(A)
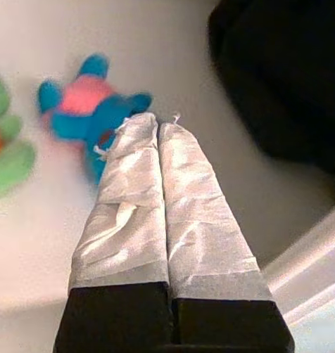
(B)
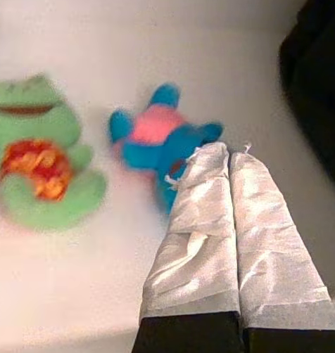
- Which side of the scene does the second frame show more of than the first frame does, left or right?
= left
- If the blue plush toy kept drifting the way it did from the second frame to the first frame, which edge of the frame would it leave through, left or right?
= left
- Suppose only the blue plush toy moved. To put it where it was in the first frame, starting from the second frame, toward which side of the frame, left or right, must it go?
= left
